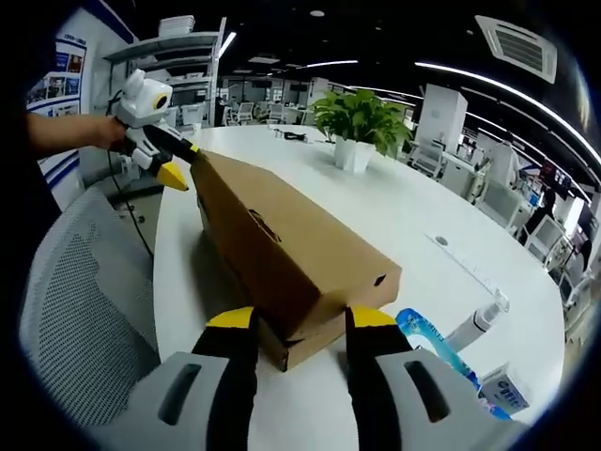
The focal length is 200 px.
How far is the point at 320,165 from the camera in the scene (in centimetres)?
74.6

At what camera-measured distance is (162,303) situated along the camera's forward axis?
210 millimetres

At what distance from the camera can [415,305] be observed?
26.0 cm

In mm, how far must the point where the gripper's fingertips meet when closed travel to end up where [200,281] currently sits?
210

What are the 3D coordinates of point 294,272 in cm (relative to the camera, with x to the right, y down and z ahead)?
(-0.3, 2.3, 9.2)

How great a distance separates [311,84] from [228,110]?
300.3 cm

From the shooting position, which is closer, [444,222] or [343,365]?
[343,365]

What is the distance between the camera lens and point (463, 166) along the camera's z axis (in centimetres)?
211.6

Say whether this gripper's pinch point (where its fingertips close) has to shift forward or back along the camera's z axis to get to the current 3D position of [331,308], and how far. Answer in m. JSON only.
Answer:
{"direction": "back", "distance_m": 0.033}

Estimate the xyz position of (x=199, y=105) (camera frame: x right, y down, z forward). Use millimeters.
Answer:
(-1173, -1344, 1771)

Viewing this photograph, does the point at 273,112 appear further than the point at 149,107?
Yes

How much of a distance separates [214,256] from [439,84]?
624.4 centimetres

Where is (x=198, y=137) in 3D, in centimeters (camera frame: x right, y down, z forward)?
(-65.3, -53.8, 105.4)

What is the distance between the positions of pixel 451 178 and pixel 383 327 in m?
3.259

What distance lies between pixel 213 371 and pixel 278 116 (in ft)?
21.335

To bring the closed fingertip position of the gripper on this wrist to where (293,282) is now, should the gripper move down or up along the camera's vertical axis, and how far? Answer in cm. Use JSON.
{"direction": "up", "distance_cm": 2.7}

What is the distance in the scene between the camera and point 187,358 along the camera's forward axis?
0.053 meters

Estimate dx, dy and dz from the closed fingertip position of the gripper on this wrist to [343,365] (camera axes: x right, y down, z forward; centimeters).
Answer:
(3.7, 11.1, 5.6)

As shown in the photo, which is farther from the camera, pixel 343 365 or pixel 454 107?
pixel 454 107

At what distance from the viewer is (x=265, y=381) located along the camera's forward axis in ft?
0.527

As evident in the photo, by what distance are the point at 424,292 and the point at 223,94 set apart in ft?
23.962

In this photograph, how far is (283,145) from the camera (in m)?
0.962

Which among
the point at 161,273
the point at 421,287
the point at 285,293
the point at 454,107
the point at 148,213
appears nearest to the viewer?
the point at 285,293

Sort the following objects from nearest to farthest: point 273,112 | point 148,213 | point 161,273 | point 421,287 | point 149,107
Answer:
point 149,107 → point 161,273 → point 421,287 → point 148,213 → point 273,112

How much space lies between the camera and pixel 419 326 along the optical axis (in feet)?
0.631

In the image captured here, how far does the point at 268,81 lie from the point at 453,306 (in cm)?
754.6

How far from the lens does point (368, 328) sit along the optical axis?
0.080 meters
